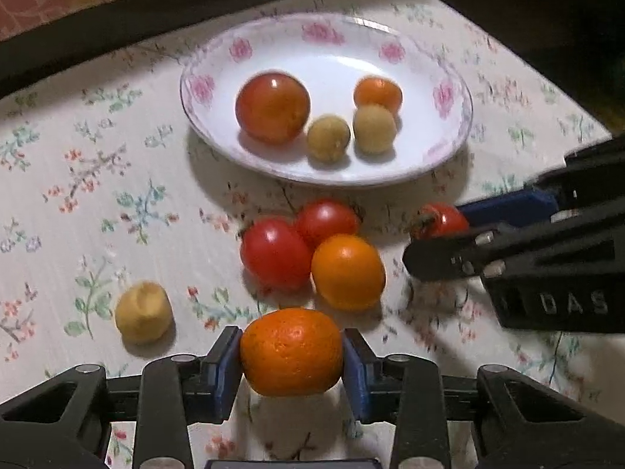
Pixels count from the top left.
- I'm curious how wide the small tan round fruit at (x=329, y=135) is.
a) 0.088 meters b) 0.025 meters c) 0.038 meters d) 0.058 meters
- b
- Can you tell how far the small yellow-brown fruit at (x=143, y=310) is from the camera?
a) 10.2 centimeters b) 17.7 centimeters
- b
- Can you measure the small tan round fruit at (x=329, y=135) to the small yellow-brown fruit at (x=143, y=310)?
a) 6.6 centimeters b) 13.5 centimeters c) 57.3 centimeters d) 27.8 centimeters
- b
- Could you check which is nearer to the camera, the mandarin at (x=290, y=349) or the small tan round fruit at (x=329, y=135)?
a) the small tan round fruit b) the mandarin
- b
